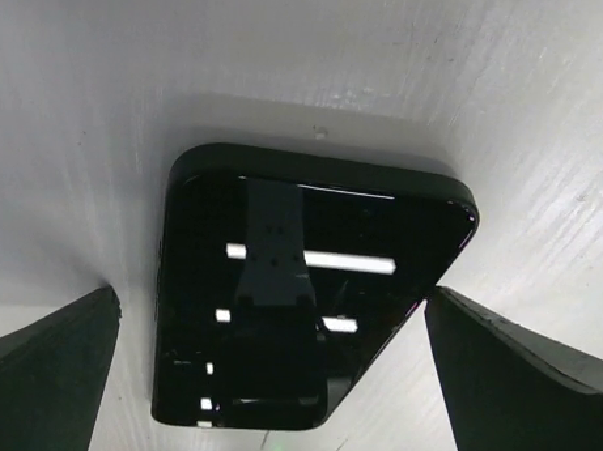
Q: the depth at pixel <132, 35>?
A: About 0.088 m.
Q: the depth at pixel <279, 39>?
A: About 0.091 m.
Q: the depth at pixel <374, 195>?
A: About 0.111 m.
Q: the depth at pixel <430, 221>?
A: About 0.119 m.
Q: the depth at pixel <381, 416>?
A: About 0.232 m.
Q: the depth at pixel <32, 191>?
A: About 0.113 m.
